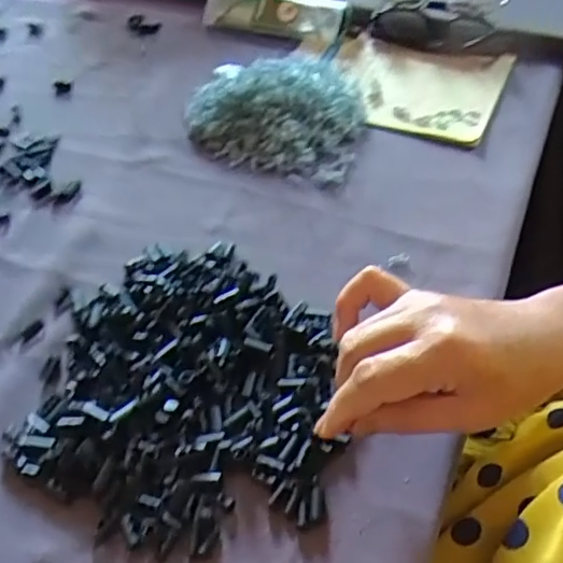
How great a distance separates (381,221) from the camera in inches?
19.68

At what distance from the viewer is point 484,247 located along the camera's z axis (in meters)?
0.47

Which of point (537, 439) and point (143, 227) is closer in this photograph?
point (537, 439)

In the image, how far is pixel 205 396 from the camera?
1.306ft

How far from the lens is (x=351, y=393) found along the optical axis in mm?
308

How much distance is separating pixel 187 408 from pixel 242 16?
0.49 meters

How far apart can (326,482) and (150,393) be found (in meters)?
0.12

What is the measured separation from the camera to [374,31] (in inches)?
25.59

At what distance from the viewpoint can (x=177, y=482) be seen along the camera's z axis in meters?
0.36

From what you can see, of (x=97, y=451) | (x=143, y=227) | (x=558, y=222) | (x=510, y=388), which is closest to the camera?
(x=510, y=388)

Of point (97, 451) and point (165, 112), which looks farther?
point (165, 112)

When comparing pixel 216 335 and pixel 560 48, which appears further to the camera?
pixel 560 48

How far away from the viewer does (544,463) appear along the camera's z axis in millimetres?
398

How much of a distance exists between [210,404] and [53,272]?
180mm

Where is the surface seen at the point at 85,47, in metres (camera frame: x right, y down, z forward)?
(-0.207, -0.246, 0.685)

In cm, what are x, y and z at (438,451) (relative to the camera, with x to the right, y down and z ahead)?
(9.3, 10.1, 36.4)

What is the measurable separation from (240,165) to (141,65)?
18.4 cm

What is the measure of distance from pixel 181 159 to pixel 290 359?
0.788ft

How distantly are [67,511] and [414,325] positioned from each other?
0.23 m

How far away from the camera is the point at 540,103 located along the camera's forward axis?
0.57 meters

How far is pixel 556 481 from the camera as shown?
1.248 ft

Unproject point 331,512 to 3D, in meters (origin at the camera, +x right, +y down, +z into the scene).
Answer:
(0.028, 0.132, 0.348)

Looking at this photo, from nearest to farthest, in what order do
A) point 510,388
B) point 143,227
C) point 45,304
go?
point 510,388, point 45,304, point 143,227
